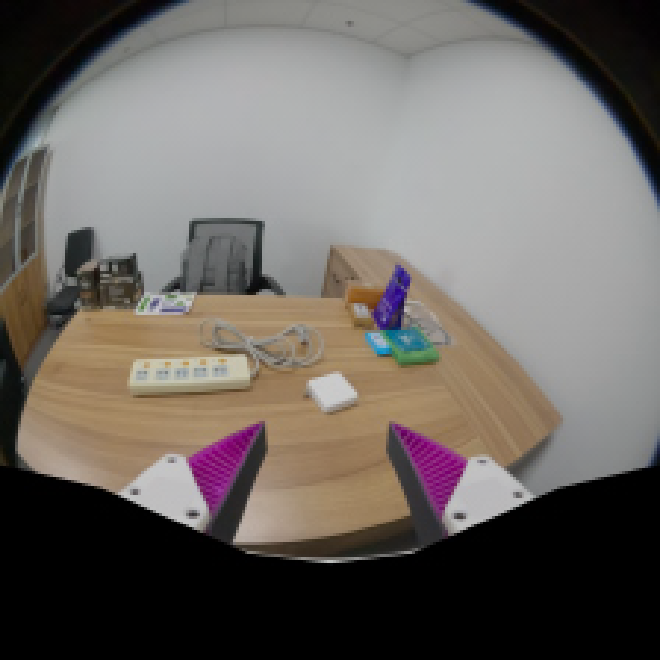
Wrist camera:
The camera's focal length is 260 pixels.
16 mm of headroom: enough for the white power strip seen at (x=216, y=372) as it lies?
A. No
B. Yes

A

